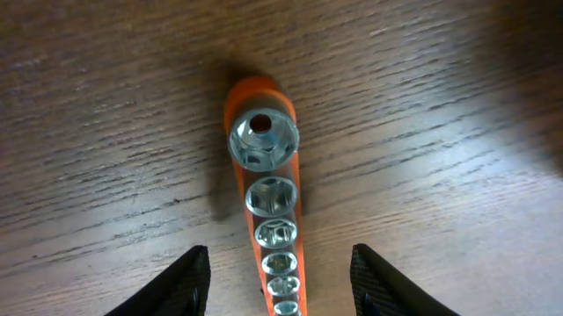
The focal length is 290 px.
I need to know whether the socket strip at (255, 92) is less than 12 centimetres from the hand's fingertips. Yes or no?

Yes

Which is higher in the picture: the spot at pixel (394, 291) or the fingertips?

The fingertips

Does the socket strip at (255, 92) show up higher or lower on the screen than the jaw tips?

Higher

